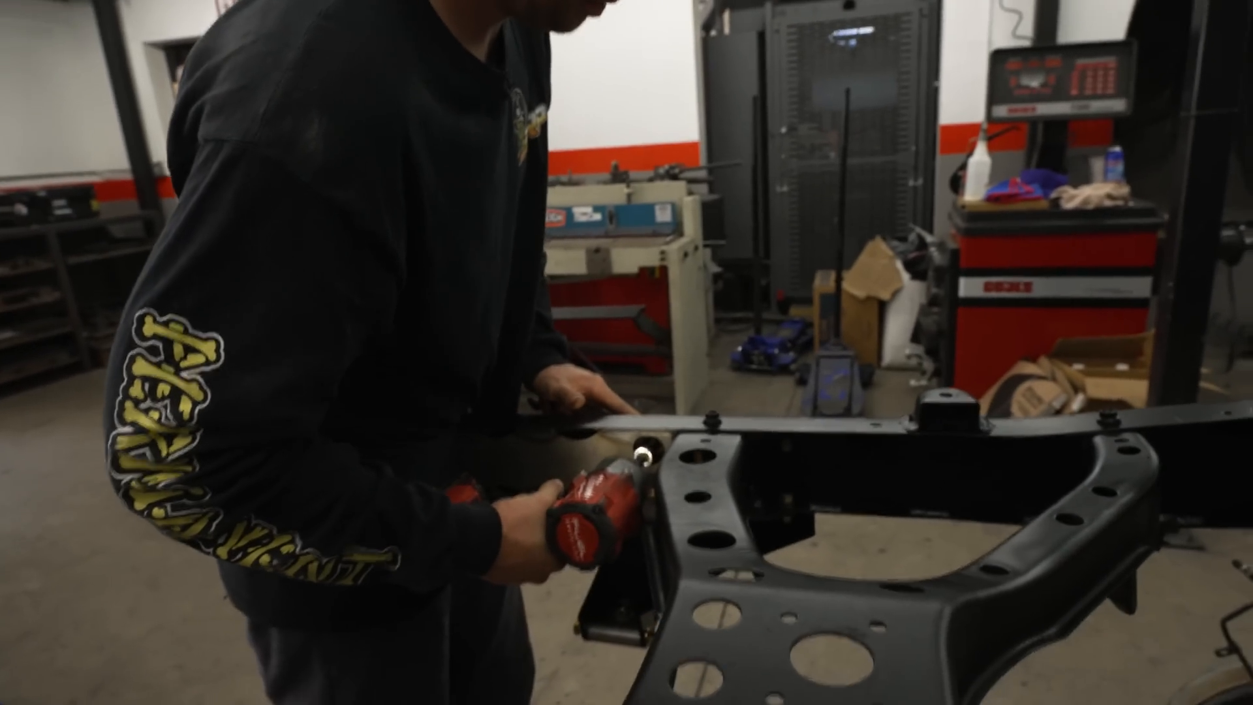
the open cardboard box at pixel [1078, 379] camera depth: 267cm
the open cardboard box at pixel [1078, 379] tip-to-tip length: 70cm
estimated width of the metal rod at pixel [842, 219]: 3cm
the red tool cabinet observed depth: 281cm
